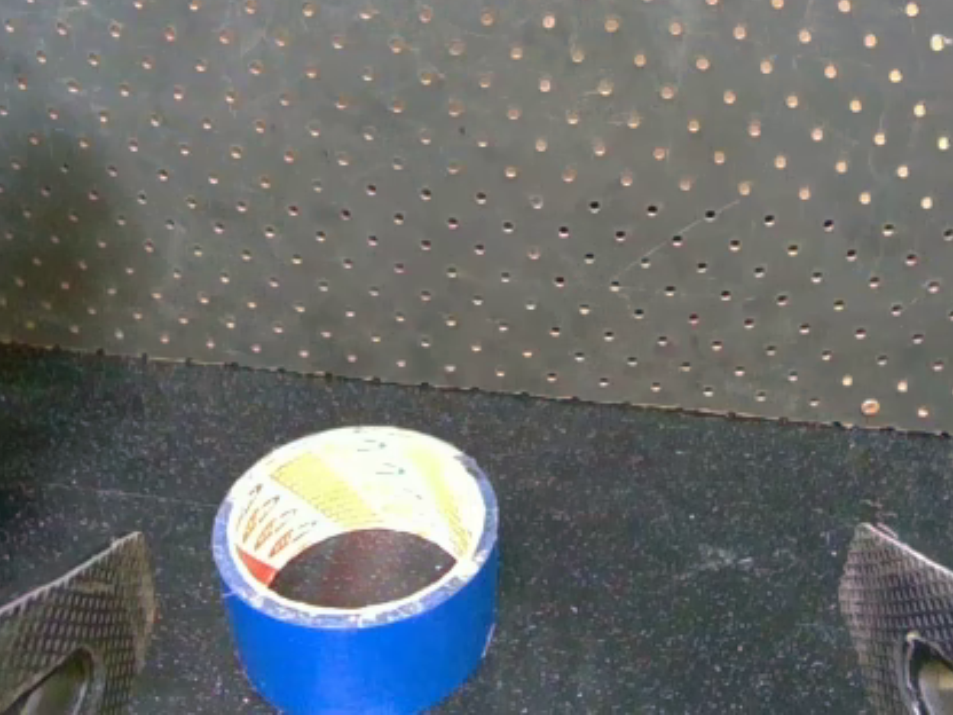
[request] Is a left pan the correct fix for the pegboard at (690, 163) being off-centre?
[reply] No
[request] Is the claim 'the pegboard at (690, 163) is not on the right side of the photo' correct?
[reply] No
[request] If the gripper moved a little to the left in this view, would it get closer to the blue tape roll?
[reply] Yes
